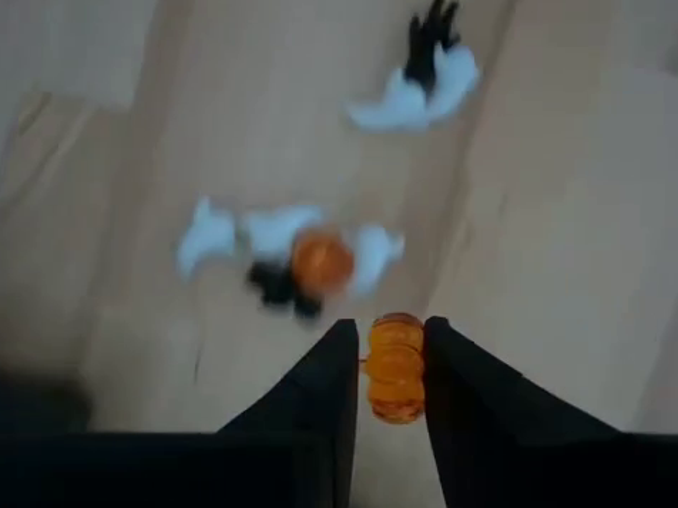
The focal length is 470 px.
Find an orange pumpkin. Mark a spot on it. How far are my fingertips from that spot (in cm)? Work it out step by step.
Where the fingertips would meet: at (384, 338), depth ≈ 10.9 cm
Orange pumpkin: at (395, 369), depth ≈ 9.4 cm
Ahead = object depth - fingertip depth = 9.4 - 10.9 = -1.5 cm
Right of the fingertips ≈ 0.1 cm
Down from the fingertips ≈ 0.4 cm
Straight-line distance = √(ahead² + right² + down²) = √((-1.5)² + 0.1² + 0.4²) = 1.6 cm
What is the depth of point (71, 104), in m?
0.186
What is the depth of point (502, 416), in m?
0.064
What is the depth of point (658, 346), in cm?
21.3
